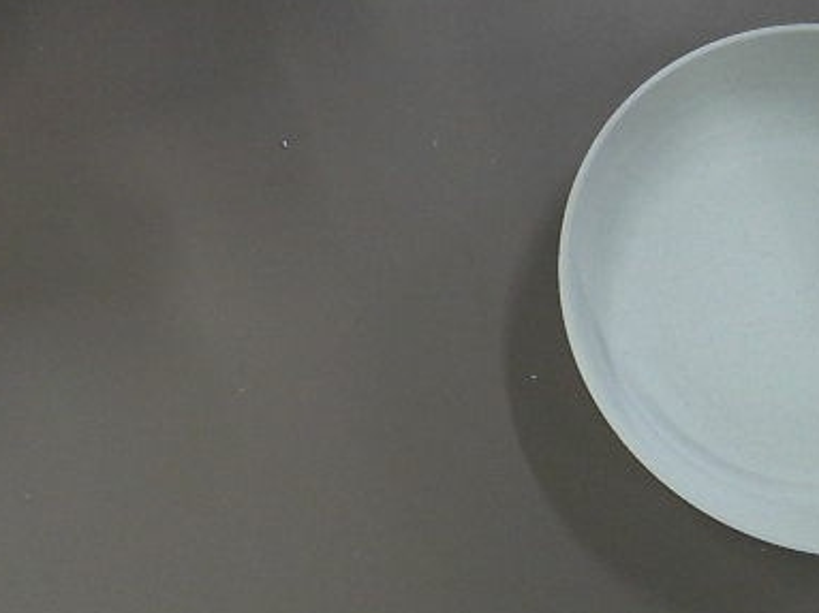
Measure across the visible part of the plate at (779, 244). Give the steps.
Physical span ~ 19.6 cm
Edge pixels: (779, 26), (779, 543)
Span in the image = 543 - 26 = 517 px
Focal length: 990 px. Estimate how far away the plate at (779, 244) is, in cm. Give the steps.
Distance = focal length * physical span / span in the image = 990 * 19.6 / 517 = 37.5 cm
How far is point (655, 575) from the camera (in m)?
0.371
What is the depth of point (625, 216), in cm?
38.8
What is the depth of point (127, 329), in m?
0.386
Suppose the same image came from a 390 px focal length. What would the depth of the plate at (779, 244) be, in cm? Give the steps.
Distance = focal length * physical span / span in the image = 390 * 19.6 / 517 = 14.8 cm
